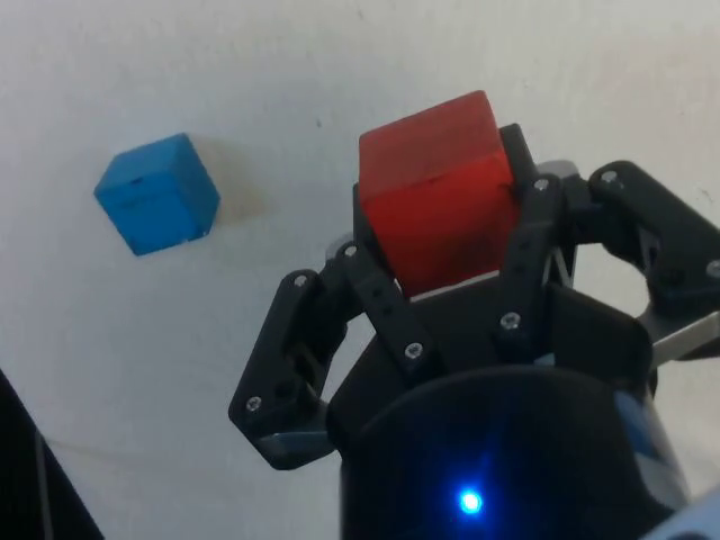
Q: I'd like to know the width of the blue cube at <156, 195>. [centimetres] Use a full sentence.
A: Width-wise, the blue cube at <156, 195> comes in at 6.8 centimetres.
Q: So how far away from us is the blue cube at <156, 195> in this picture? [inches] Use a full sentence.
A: Seen from the camera, the blue cube at <156, 195> lies at a depth of 15.8 inches.
